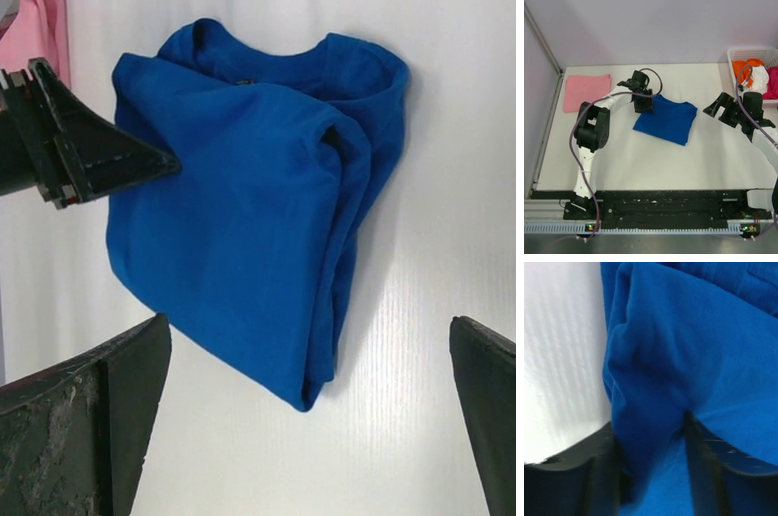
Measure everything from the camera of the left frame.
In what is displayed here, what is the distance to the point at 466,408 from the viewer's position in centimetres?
12.5

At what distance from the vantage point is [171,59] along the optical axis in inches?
15.60

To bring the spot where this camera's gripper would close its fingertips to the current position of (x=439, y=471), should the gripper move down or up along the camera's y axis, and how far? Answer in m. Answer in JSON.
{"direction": "down", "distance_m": 0.102}

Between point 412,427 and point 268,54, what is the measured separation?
0.273 meters

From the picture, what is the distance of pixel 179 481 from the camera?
446 millimetres

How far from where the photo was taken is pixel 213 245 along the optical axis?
0.360m

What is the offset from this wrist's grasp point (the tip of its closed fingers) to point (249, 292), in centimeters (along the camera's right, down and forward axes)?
(-2.1, 0.3, 18.3)

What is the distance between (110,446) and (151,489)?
1.389ft

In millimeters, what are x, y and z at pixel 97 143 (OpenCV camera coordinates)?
(-114, -83, 354)

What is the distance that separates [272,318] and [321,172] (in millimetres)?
106

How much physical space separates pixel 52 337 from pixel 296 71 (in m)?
0.491

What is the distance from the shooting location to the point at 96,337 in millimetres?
549

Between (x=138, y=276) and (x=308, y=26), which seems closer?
(x=308, y=26)

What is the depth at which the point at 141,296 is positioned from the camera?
16.89 inches

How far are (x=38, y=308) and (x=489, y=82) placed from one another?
0.621m

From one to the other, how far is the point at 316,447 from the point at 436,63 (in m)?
0.259

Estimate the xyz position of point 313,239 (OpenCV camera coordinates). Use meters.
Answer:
(0.034, -0.011, 0.278)

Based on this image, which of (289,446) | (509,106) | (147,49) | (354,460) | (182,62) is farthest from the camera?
(147,49)

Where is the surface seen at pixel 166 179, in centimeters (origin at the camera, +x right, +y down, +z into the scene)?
(-7.2, -6.3, 38.8)

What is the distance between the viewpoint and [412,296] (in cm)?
26.4

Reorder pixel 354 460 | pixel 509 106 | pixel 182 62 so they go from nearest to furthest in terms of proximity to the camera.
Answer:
pixel 509 106 < pixel 354 460 < pixel 182 62

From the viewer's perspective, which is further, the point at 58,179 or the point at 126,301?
the point at 126,301

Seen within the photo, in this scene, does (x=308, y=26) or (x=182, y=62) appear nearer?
(x=308, y=26)

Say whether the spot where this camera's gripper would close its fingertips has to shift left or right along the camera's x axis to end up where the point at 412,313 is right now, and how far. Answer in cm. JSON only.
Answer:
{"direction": "right", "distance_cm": 7.4}

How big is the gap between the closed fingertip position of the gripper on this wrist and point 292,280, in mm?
149

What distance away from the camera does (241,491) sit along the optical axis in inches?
15.03

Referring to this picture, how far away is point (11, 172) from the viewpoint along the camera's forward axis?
1.106 feet
